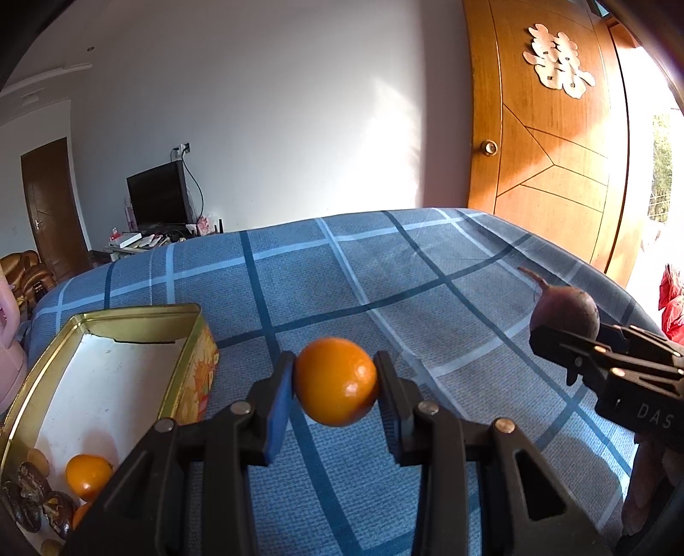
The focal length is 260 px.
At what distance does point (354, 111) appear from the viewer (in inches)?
38.50

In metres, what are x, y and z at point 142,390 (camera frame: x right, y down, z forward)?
(-0.167, 0.085, 0.170)

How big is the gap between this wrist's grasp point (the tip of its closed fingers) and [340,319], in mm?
126

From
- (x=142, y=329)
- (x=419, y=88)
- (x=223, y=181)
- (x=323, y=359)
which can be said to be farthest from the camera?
(x=223, y=181)

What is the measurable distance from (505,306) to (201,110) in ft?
5.903

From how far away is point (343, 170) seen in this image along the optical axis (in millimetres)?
1152

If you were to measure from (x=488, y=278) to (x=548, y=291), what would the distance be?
179 mm

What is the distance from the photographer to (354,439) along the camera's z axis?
0.152 meters

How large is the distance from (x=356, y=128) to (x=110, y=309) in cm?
117.0

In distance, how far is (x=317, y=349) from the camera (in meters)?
0.104

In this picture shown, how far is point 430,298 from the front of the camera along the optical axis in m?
0.278

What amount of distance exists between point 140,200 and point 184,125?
70.3 centimetres

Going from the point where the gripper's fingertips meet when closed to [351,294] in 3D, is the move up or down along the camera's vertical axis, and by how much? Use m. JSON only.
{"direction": "up", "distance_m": 0.032}

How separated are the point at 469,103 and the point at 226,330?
3.920 ft

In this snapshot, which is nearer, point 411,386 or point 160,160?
point 411,386

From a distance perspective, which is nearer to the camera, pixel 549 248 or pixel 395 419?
pixel 395 419

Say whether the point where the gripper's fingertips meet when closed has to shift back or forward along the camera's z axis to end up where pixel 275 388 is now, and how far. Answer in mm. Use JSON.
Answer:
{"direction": "back", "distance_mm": 42}

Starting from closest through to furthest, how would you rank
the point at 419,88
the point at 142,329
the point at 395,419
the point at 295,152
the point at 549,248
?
the point at 395,419
the point at 142,329
the point at 549,248
the point at 419,88
the point at 295,152

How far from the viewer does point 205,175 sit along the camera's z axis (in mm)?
1410

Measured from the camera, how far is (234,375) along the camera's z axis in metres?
0.201

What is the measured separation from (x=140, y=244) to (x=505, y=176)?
7.425ft

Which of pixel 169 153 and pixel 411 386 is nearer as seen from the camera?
pixel 411 386

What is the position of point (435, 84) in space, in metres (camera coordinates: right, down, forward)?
(0.427, -0.879, 0.785)

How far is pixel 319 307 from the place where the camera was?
27.0cm

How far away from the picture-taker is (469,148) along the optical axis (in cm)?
88.9

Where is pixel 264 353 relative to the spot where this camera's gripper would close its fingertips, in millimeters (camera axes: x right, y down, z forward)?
(-62, 19, 92)

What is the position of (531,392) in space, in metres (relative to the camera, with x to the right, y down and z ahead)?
(0.166, 0.084, 0.162)
